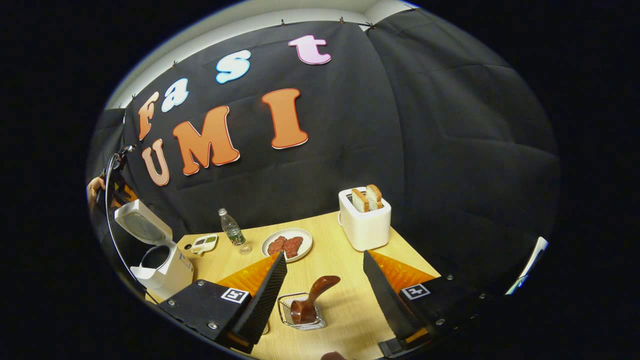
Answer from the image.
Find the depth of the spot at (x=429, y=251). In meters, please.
about 0.647 meters

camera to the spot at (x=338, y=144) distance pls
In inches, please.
about 27.6 inches

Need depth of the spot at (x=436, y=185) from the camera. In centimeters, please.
about 58.8 centimeters

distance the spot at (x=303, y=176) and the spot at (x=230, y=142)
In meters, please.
about 0.390 meters

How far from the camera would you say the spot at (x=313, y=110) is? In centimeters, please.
about 63.6 centimeters

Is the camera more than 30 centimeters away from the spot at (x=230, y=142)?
yes

